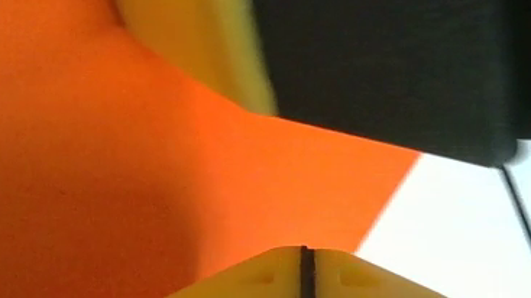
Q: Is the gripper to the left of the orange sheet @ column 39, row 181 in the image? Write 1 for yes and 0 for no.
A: 0
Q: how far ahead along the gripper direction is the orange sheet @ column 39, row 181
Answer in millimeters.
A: 7 mm or so.
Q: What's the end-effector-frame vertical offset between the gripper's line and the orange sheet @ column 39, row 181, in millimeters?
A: I'd say 14 mm up.
